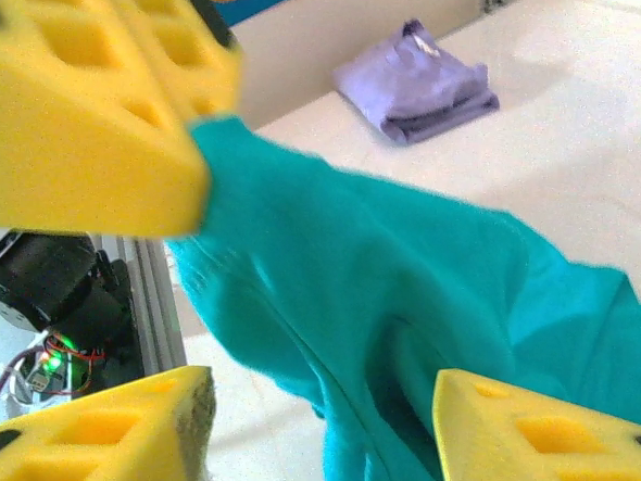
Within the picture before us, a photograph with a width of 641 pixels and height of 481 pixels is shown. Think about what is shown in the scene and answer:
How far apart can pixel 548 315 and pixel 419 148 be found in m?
0.27

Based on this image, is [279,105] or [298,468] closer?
[298,468]

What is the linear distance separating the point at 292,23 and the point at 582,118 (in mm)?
428

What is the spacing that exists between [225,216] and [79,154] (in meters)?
0.02

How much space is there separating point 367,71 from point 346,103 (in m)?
0.06

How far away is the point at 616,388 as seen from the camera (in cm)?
25.4

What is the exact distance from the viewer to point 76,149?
0.06m

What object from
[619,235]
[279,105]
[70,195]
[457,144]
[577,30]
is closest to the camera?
[70,195]

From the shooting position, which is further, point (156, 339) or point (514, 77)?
point (514, 77)

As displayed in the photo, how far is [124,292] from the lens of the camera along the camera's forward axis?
47.7 cm

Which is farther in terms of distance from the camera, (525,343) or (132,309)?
(132,309)

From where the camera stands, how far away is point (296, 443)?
31.9 cm

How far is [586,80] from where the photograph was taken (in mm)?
502

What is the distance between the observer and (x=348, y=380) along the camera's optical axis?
0.309ft

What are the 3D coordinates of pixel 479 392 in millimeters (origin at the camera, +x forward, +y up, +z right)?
(79, -28, 29)

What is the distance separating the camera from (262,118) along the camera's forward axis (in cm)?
71.5

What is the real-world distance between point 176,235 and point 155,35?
0.04 metres

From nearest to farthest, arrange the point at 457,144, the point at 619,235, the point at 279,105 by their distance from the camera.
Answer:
the point at 619,235 → the point at 457,144 → the point at 279,105

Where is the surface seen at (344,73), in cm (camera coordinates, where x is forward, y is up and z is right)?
(62.9, 24.8, 3.6)

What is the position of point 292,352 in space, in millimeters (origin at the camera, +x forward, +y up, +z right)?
(94, -25, -6)

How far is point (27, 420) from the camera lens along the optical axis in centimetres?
6.7

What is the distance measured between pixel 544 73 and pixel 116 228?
1.976 ft

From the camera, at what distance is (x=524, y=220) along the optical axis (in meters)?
0.39
